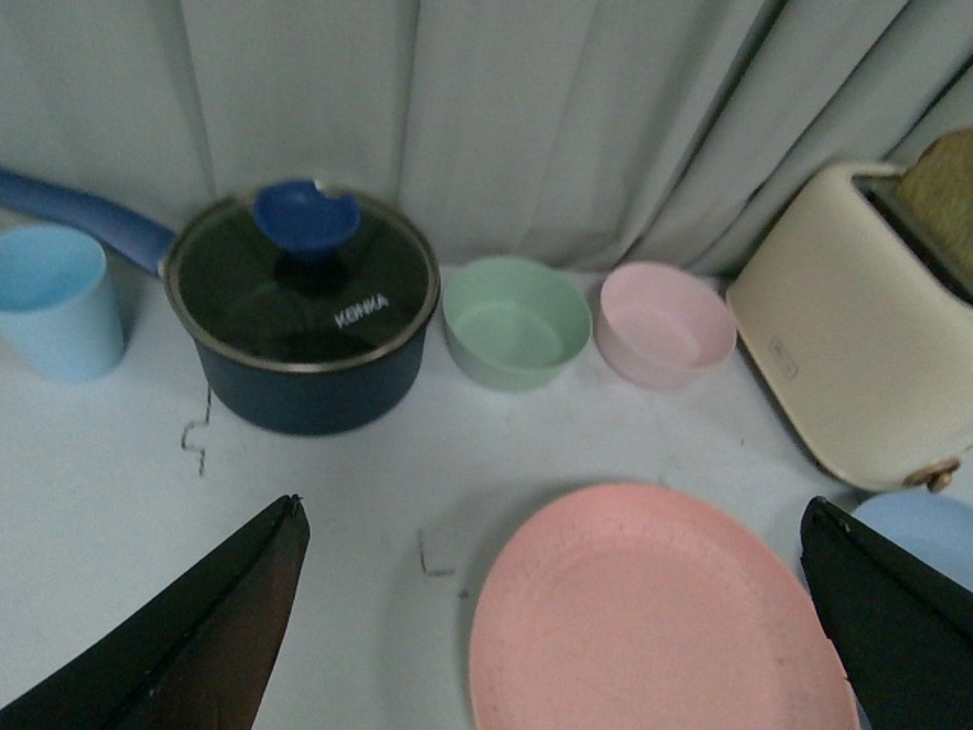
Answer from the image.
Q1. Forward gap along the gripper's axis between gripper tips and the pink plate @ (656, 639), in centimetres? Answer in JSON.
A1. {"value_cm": 16.1}

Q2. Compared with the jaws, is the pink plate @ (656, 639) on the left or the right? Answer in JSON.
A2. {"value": "right"}

